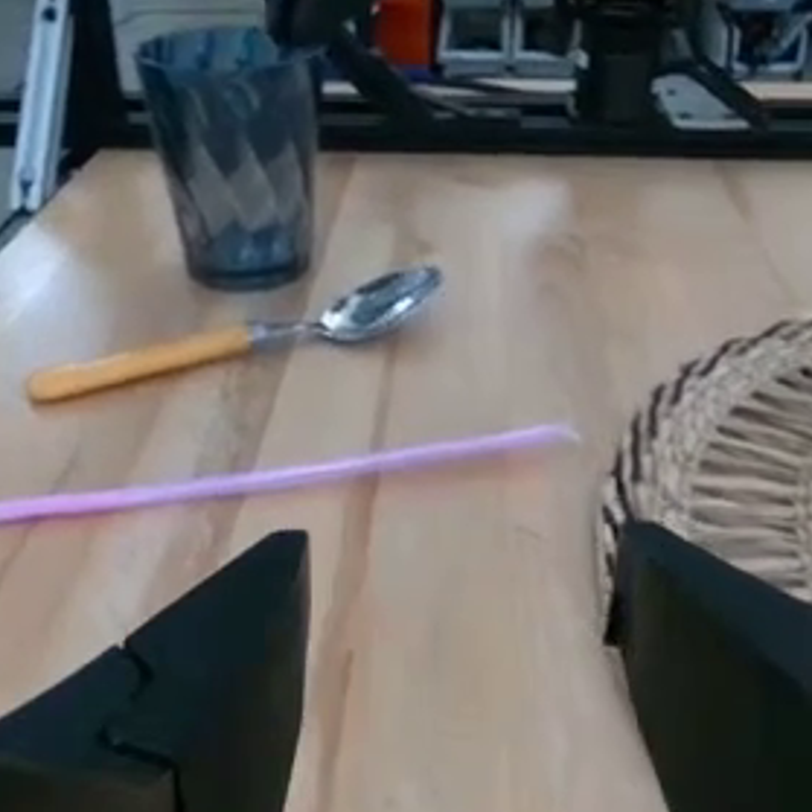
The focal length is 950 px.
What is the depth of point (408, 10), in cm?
232.6
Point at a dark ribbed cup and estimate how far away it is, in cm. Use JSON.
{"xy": [231, 88], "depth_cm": 42.3}
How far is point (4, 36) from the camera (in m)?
3.566
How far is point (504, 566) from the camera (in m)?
0.312
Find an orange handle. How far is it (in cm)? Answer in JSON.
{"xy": [56, 382], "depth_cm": 40.1}
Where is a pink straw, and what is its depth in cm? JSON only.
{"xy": [50, 507], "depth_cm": 33.7}
